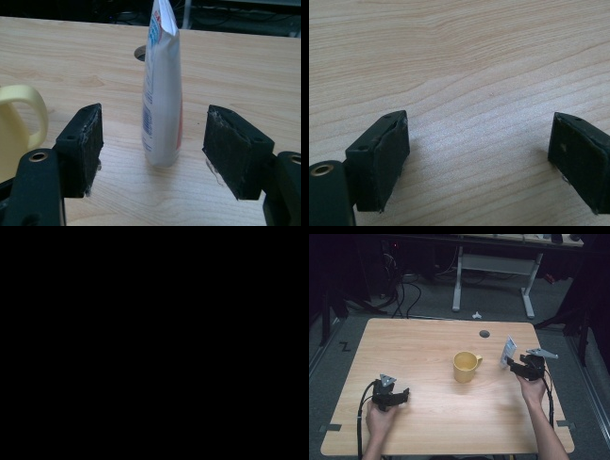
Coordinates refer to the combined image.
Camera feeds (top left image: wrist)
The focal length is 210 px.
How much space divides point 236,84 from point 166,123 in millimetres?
168

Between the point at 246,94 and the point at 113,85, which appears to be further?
the point at 113,85

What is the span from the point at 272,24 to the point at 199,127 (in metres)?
1.788

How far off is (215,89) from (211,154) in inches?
7.55

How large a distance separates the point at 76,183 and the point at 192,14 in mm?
1953

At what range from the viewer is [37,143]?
7.91 inches

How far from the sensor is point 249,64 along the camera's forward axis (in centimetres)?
30.7

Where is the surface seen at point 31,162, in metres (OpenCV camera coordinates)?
(-0.038, 0.016, 0.062)

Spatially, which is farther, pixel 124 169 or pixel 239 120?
pixel 124 169

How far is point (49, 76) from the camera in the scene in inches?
12.19

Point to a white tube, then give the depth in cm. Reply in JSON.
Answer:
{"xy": [162, 89], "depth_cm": 13.9}

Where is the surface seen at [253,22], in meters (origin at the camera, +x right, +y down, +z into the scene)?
(0.808, -0.715, 1.655)

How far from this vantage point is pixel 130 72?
1.009ft

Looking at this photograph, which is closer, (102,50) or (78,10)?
(102,50)

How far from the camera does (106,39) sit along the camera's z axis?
1.228 ft

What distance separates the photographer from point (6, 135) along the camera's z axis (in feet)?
0.559

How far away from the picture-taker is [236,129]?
0.082 meters

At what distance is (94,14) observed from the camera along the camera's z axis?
1.555m
